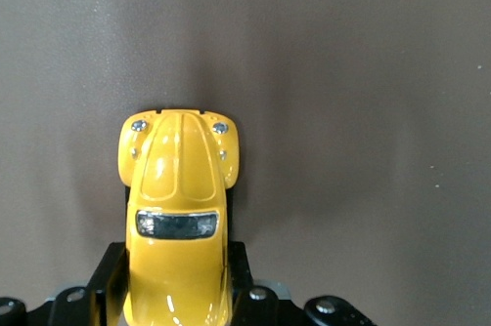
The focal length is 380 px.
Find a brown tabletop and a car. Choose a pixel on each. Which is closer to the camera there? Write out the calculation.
Brown tabletop: pixel (353, 27), depth ≈ 15.1 cm
Car: pixel (180, 218), depth ≈ 13.1 cm
Compare the depths: 13.1 < 15.1
Closer to the camera: car
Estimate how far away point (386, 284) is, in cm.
17.7
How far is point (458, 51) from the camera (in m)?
0.154
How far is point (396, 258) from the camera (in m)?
0.174
